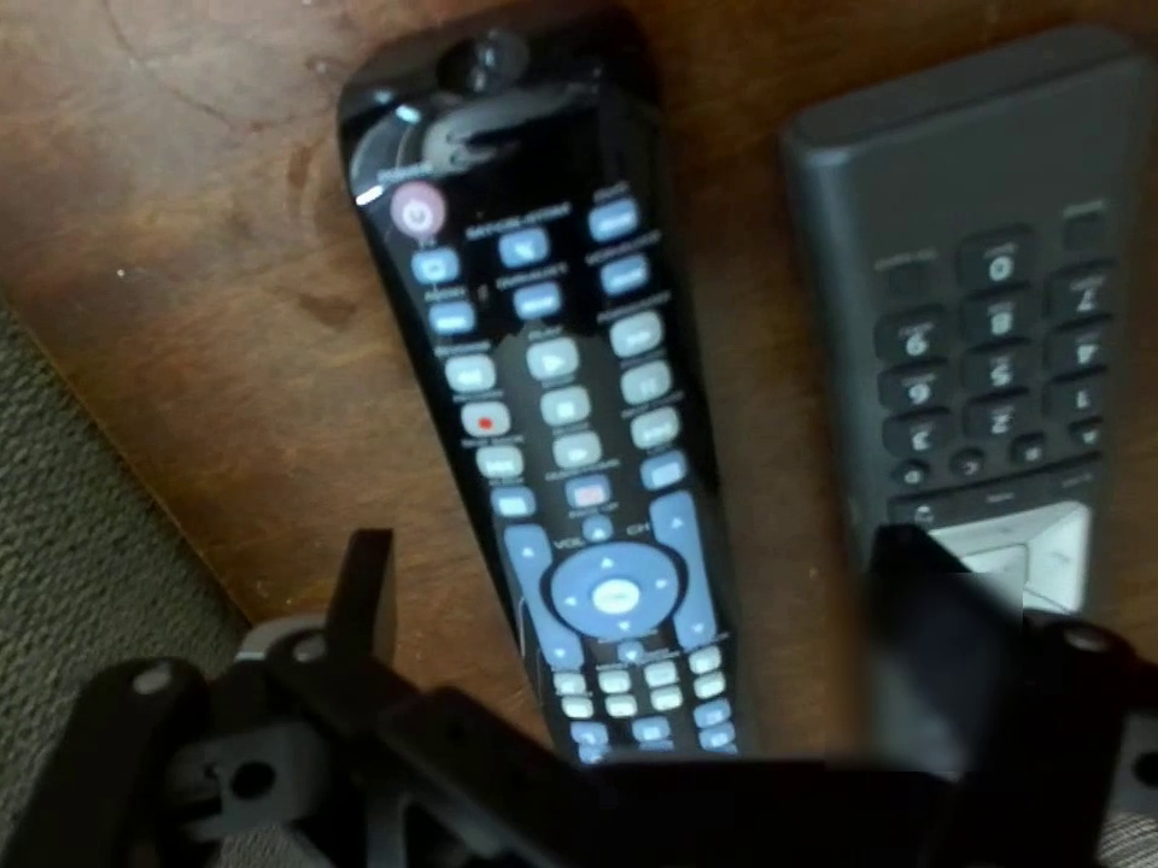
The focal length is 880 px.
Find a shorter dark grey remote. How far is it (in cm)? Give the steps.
Pixel: (971, 217)
Edge pixels: (814, 290), (1122, 324)
Span in the image = √((1122 - 814)² + (324 - 290)²) = 310 px
Real span ≈ 4.7 cm
Distance from the camera = focal length · real span / span in the image = 880 · 4.7 / 310 = 13.3 cm
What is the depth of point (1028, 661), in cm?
11.1
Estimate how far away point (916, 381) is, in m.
0.15
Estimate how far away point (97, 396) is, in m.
0.18
